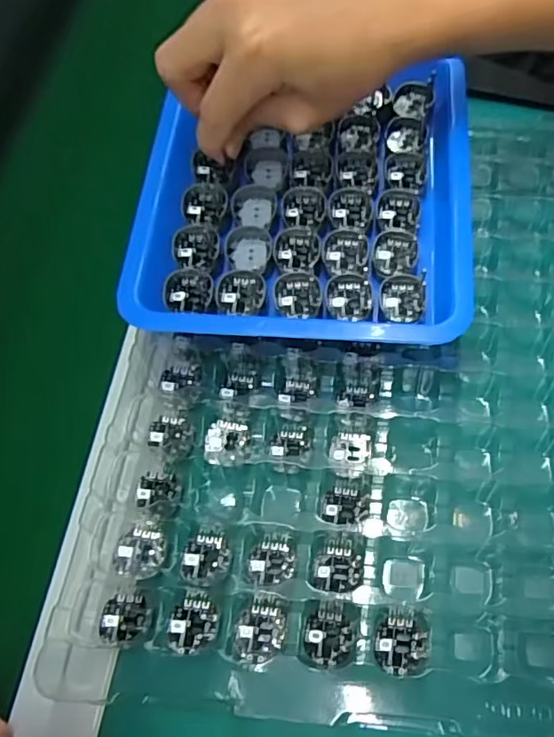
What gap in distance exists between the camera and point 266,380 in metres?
0.312

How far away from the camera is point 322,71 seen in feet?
0.934

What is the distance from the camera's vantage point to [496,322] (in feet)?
1.004

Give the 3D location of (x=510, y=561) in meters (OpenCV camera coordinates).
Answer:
(0.115, 0.095, 0.234)

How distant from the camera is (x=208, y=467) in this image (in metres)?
0.288

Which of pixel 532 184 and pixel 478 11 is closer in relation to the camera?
pixel 478 11

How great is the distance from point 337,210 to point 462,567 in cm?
20.6

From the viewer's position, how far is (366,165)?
1.099 feet

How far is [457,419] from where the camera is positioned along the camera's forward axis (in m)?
0.282

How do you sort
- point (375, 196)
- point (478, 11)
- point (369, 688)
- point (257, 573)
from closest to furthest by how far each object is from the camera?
point (369, 688) < point (257, 573) < point (478, 11) < point (375, 196)

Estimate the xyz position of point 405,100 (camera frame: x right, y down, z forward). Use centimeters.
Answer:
(8.6, -16.1, 35.9)

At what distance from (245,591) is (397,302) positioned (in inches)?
6.47

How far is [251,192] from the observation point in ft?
1.099

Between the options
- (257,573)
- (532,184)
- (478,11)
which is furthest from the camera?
(532,184)

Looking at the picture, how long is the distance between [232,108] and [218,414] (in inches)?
5.91

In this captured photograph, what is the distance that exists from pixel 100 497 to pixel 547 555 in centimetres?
22.3

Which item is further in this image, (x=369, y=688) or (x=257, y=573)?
(x=257, y=573)

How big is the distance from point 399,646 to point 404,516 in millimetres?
63

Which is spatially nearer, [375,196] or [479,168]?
[375,196]

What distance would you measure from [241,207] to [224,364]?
3.52 inches

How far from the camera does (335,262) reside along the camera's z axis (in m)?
0.303

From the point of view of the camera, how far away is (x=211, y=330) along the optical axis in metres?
0.276

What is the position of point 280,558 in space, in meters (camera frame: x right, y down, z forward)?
(0.003, 0.094, 0.253)
